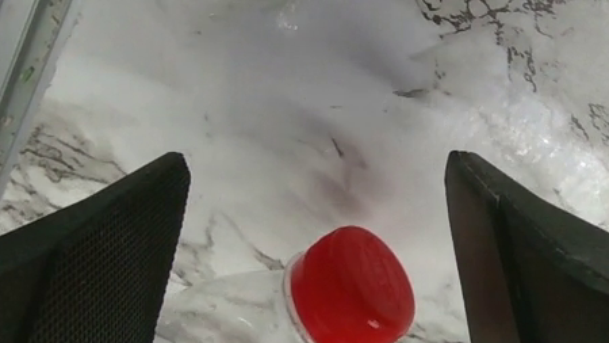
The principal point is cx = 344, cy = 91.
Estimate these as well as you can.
Measured from the gripper fingertips, where does the red-labelled bottle sit? Use centimetres and the camera axes x forward, y left, z up, and give x, y, z.
Answer: (5.9, 2.2, -6.7)
